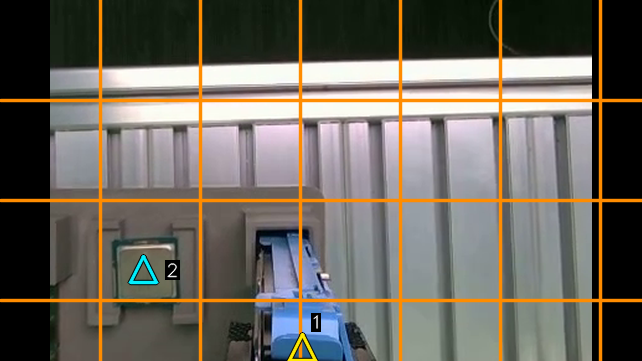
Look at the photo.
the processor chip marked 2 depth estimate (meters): 0.27
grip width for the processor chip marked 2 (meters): 0.04
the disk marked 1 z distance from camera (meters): 0.12
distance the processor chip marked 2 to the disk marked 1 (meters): 0.17
